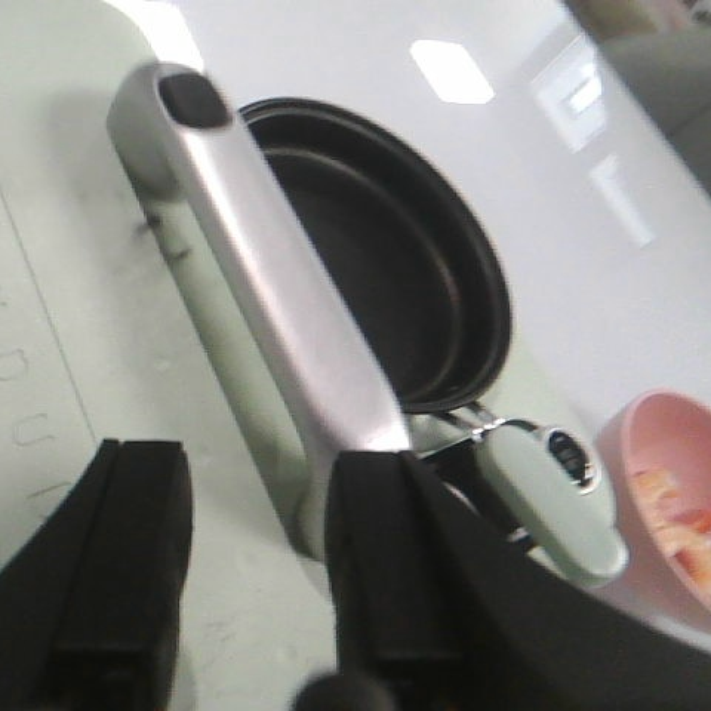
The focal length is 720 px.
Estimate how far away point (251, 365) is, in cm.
19.3
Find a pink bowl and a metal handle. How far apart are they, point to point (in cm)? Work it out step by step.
Pink bowl: at (665, 430), depth ≈ 42.7 cm
Metal handle: at (185, 147), depth ≈ 17.6 cm
Difference in the image plane ≈ 27.1 cm
Depth difference = 42.7 - 17.6 = 25.1 cm
Distance = sqrt(difference in the image plane^2 + depth difference^2) = sqrt(27.1^2 + 25.1^2) = 36.9 cm
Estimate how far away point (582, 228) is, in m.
0.587
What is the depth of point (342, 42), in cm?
54.8
